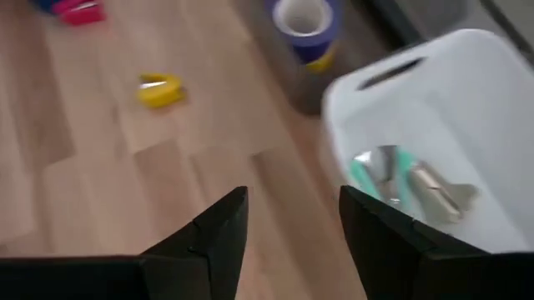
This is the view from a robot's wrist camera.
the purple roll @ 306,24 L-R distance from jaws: right 16 millimetres
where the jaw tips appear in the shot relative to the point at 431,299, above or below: above
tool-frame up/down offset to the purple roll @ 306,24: up 75 millimetres
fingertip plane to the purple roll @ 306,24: 144 millimetres
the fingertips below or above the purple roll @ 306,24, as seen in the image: below
